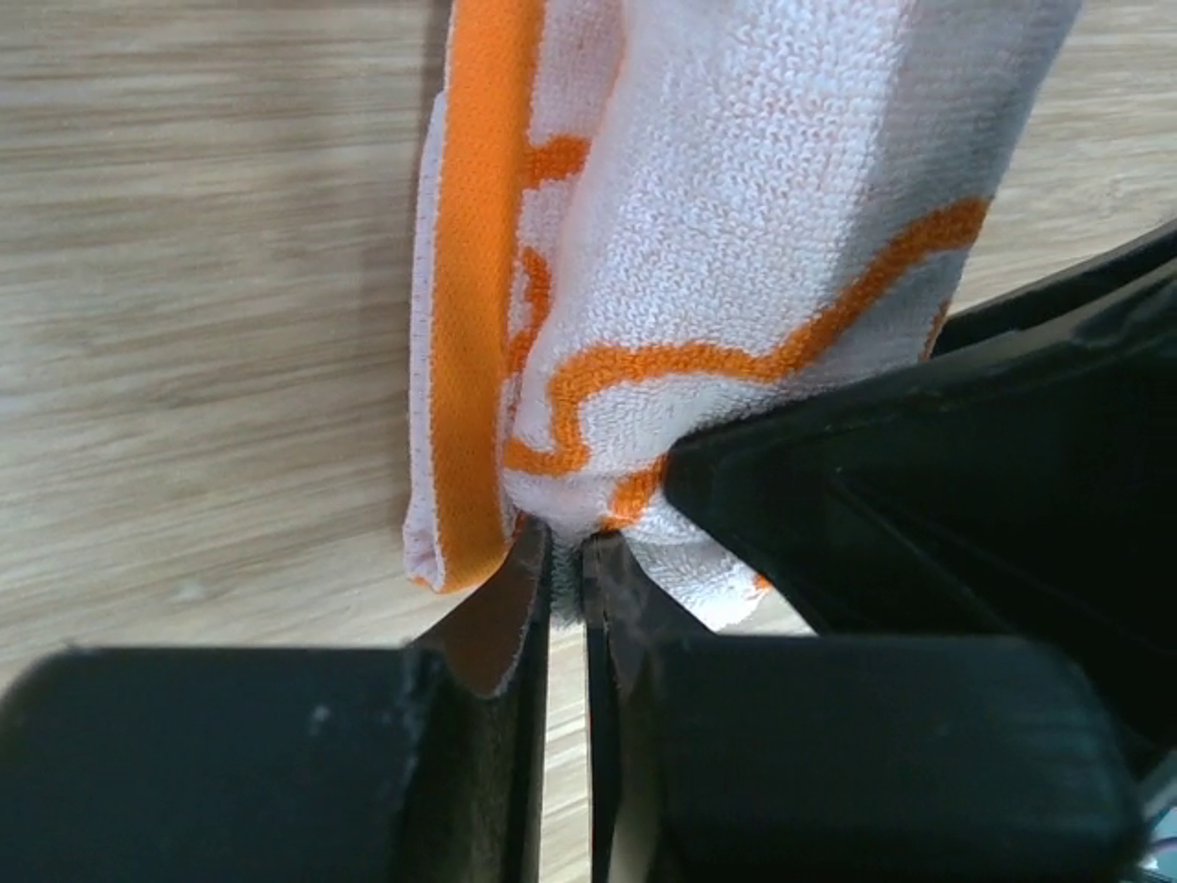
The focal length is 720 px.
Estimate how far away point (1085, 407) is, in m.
0.07
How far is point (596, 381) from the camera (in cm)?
11.8
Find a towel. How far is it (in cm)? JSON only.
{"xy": [701, 212], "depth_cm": 10.3}
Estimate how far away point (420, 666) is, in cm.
3.4
